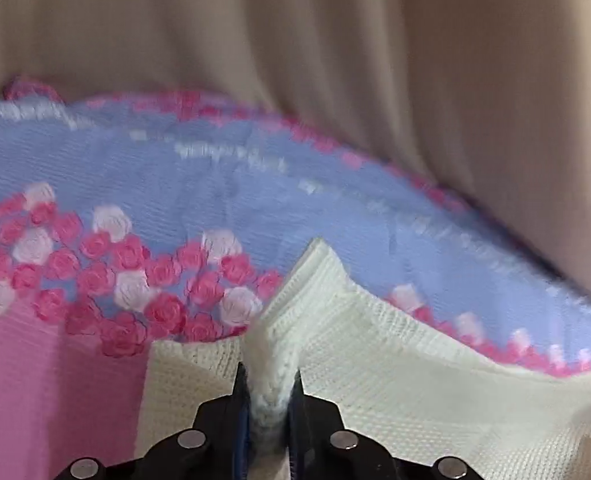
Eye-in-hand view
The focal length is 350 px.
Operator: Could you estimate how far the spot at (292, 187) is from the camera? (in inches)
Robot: roughly 15.3 inches
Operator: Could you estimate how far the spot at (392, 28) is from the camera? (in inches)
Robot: roughly 12.5 inches
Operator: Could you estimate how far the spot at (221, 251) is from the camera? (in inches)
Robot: roughly 12.2 inches
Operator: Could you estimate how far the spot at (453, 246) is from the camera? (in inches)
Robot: roughly 17.2 inches
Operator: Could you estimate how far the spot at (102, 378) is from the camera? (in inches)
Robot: roughly 8.1 inches
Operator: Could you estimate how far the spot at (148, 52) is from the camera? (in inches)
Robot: roughly 15.1 inches
